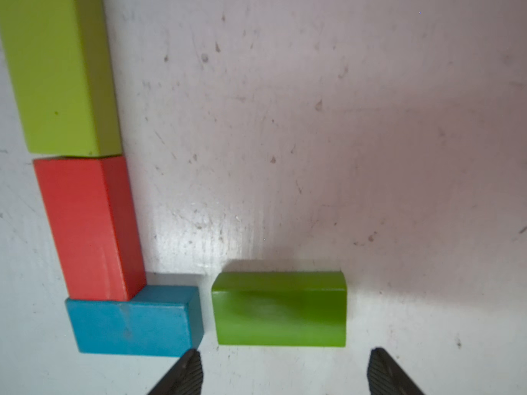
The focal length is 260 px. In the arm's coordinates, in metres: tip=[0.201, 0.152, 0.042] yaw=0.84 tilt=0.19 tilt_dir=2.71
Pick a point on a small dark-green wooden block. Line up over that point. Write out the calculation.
Small dark-green wooden block: at (278, 309)
Where the gripper would land: (294, 322)
Gap right in the picture ≈ -0.007 m
Gap up in the picture ≈ 0.006 m
Picture right, in the arm's axes = (cos(yaw), sin(yaw)) = (cos(0.84), sin(0.84)) = (0.667, 0.745)
Picture up, in the arm's axes = (-sin(yaw), cos(yaw)) = (-0.745, 0.667)
Move = gap right × picture right + gap up × picture up = -0.007 × (0.667, 0.745) + 0.006 × (-0.745, 0.667) = (-0.009, -0.001) m
Goal = tip + move = (0.201, 0.152) + (-0.009, -0.001) = (0.192, 0.151) m
Distance to move = √((-0.009)² + (-0.001)²) = 0.009 m
Lined up already (within 0.02 m)? 0.009 < 0.02, so yes
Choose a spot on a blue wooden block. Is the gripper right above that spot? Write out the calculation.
Blue wooden block: at (131, 325)
Where the gripper would land: (294, 322)
Gap right in the picture ≈ -0.078 m
Gap up in the picture ≈ -0.007 m
Picture right, in the arm's axes = (cos(yaw), sin(yaw)) = (cos(0.84), sin(0.84)) = (0.667, 0.745)
Picture up, in the arm's axes = (-sin(yaw), cos(yaw)) = (-0.745, 0.667)
Move = gap right × picture right + gap up × picture up = -0.078 × (0.667, 0.745) + (-0.007) × (-0.745, 0.667) = (-0.047, -0.063) m
Goal = tip + move = (0.201, 0.152) + (-0.047, -0.063) = (0.154, 0.089) m
Distance to move = √((-0.047)² + (-0.063)²) = 0.079 m
Lined up (within 0.02 m)? 0.079 ≥ 0.02, so no
